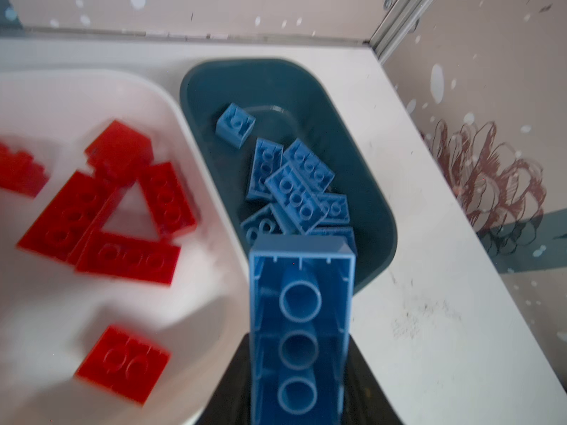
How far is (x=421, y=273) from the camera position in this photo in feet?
1.084

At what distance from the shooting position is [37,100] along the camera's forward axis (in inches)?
7.35

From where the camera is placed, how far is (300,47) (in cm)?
39.3

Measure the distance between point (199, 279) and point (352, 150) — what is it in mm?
205

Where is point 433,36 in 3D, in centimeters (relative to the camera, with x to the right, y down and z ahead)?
(28.5, -31.2, 43.1)

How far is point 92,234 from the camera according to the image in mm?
189

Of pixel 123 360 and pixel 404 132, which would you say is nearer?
pixel 123 360

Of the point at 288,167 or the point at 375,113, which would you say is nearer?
the point at 288,167

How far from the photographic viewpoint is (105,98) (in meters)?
0.207

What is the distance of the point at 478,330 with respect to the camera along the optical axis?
33.5 cm

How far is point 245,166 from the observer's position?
280 mm

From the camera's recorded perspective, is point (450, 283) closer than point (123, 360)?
No

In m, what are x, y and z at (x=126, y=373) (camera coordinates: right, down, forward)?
(-0.107, 0.103, 0.172)

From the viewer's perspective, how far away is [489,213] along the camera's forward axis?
0.434 meters

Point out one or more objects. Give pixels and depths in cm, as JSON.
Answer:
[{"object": "teal tub", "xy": [270, 84], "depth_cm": 28.7}, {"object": "blue brick", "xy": [301, 294], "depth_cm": 7.8}]

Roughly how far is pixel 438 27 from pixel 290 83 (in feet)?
1.152

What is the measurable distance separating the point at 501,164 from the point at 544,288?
0.217 meters

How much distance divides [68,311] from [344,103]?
406 millimetres
